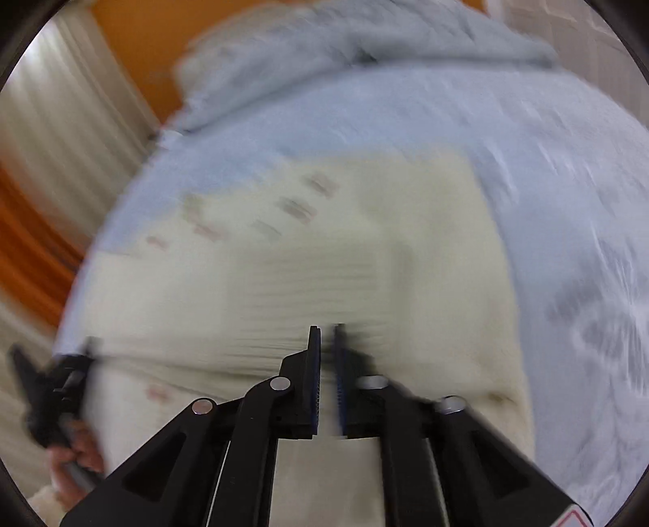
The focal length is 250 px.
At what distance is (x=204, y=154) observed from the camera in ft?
1.658

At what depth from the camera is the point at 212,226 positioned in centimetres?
27.4

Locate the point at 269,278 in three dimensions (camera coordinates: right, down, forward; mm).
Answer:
(-44, 4, 192)

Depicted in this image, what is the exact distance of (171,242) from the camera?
29.2 cm

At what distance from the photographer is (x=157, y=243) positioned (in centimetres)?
31.0

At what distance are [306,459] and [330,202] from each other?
0.199m

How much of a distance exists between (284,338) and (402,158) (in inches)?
7.55

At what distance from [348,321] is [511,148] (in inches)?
10.12

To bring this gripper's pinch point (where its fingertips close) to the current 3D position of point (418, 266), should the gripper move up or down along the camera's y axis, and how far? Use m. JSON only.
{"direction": "up", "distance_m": 0.040}

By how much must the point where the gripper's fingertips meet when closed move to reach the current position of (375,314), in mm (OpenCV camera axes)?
(27, -13, 12)

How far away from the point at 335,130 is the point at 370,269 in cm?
26.5

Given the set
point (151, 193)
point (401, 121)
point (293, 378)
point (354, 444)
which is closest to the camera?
point (293, 378)

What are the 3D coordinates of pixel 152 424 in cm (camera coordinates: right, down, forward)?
(-14.4, 12.6, 14.3)

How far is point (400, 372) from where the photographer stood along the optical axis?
0.116 metres

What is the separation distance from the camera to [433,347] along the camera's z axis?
11.5cm

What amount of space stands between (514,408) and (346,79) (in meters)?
0.730

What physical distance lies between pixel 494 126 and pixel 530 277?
0.227 m

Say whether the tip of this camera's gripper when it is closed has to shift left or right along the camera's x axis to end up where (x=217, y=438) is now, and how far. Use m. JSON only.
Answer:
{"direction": "left", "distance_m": 0.033}

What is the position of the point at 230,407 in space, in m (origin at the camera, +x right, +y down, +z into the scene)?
(-0.031, 0.044, 0.070)

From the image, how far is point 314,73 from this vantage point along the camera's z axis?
1.786 feet

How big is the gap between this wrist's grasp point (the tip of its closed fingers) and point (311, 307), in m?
0.039

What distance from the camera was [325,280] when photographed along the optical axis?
0.565ft

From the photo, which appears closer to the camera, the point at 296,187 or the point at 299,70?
the point at 296,187

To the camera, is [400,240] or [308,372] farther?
[400,240]

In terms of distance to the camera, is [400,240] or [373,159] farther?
[373,159]

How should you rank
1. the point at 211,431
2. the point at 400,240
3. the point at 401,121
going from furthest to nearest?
the point at 401,121 → the point at 400,240 → the point at 211,431

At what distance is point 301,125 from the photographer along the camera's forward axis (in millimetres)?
385
